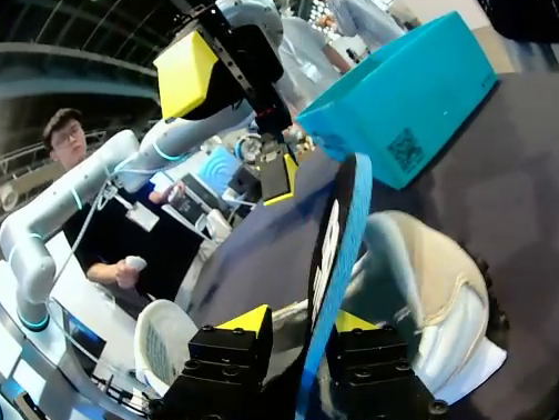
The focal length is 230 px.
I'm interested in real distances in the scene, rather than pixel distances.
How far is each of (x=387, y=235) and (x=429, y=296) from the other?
0.097ft

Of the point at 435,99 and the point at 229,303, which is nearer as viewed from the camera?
the point at 435,99

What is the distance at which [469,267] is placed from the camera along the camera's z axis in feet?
0.230

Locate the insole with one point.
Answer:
(332,248)

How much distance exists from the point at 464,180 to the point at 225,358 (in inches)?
10.55

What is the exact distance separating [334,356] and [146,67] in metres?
7.283

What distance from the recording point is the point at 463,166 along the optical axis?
0.680ft

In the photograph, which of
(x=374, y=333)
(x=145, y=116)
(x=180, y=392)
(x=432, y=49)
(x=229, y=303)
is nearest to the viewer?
(x=180, y=392)

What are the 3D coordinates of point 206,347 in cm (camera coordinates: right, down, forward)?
(-2.8, 5.1, 7.4)

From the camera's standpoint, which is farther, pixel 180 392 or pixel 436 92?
pixel 436 92

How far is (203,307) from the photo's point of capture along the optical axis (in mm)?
582

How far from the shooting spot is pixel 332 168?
54.5 centimetres

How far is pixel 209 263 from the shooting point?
90.3 cm

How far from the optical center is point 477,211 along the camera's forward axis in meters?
0.159

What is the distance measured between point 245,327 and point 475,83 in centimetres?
41.8

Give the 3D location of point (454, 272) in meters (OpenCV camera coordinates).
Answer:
(0.066, 0.023, 0.068)

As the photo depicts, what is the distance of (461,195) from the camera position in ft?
0.613

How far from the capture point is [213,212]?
4361 mm
